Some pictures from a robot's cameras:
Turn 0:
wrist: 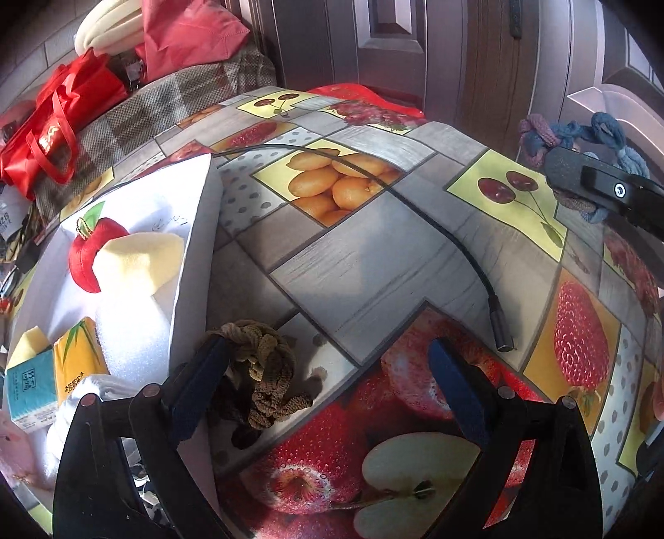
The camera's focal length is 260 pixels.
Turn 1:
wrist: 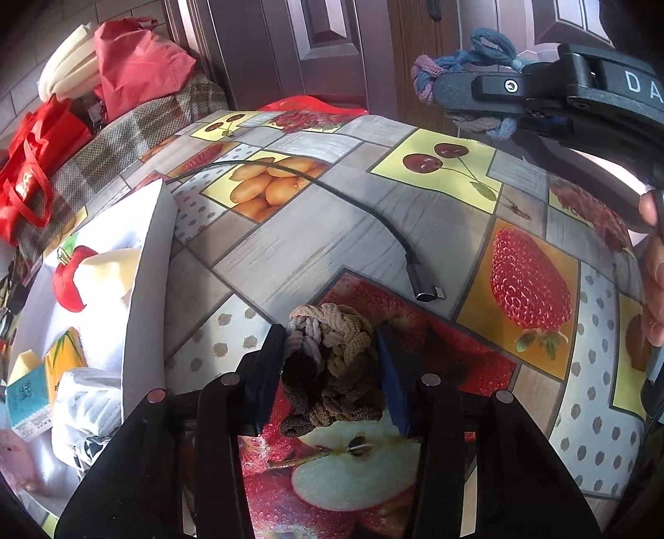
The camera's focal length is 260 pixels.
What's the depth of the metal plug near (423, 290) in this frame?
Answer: 4.9 inches
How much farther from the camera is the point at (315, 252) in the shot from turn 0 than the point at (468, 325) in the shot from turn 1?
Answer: 1.8 inches
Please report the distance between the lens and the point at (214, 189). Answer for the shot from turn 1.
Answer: 9.9 inches
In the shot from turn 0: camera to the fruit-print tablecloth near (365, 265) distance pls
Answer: 6.2 inches
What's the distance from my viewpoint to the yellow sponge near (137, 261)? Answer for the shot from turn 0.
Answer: 4.6 inches
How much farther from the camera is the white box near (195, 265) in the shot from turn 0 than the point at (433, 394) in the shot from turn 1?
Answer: 2.6 inches
